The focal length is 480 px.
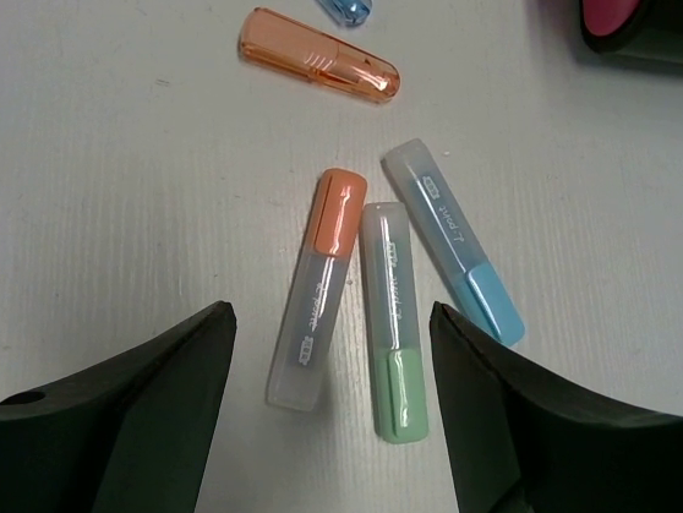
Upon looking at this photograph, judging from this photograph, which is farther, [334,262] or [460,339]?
[334,262]

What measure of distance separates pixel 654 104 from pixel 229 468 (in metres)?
0.323

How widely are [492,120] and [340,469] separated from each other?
0.672 feet

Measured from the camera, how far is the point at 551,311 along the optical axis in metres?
0.261

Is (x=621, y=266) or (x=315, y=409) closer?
(x=315, y=409)

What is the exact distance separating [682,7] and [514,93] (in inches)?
3.40

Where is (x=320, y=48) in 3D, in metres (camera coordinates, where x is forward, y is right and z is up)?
(0.248, -0.011, 0.107)

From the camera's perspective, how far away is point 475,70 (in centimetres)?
27.5

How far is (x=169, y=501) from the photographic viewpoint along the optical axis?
10.0 cm

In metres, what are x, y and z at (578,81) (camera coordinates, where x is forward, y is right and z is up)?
(0.287, 0.144, 0.106)

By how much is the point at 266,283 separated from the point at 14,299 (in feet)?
0.371

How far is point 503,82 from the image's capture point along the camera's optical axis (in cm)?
27.7

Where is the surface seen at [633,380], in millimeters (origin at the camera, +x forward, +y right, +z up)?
(263, 164, -69)

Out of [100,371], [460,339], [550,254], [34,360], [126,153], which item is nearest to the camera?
[100,371]

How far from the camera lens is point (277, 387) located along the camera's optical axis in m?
0.220

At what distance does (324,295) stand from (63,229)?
0.415 feet

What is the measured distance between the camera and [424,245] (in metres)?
0.253

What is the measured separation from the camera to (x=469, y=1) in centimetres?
28.2

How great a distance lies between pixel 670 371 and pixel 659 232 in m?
0.082

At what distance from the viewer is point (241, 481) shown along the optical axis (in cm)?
22.1

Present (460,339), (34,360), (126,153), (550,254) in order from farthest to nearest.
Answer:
(550,254), (126,153), (34,360), (460,339)

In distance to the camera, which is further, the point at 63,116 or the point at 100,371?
the point at 63,116

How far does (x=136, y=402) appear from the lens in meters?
0.083
